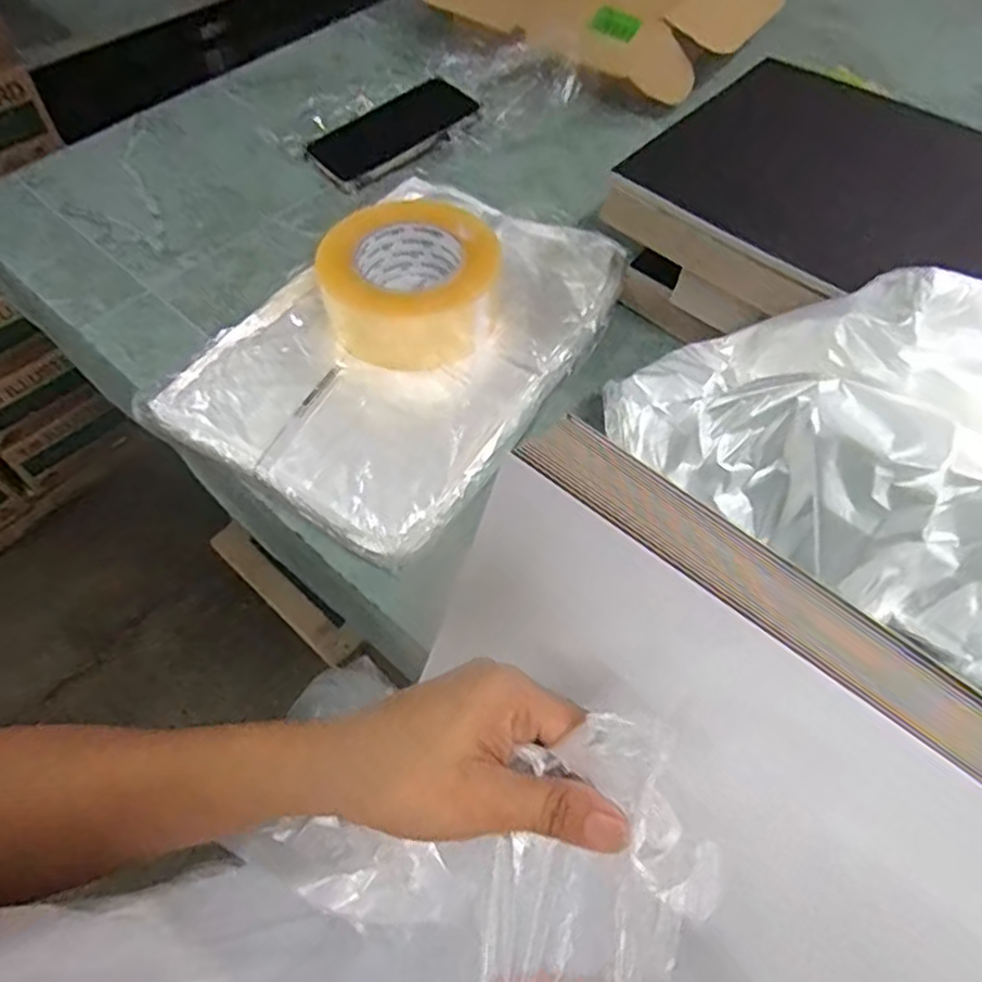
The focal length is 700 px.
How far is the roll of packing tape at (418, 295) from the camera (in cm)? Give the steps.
Edges: (313, 268), (500, 268)
Physical size ≈ 13.8 cm
Apparent size = 500 - 313 = 187 px
Depth = focal length * physical size / apparent size = 700 * 13.8 / 187 = 51.7 cm
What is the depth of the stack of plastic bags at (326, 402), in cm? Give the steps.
Edges: (536, 222), (271, 508)
Physical size ≈ 28.9 cm
Apparent size = sqrt((536 - 271)^2 + (508 - 222)^2) = 390 px
Depth = focal length * physical size / apparent size = 700 * 28.9 / 390 = 51.9 cm
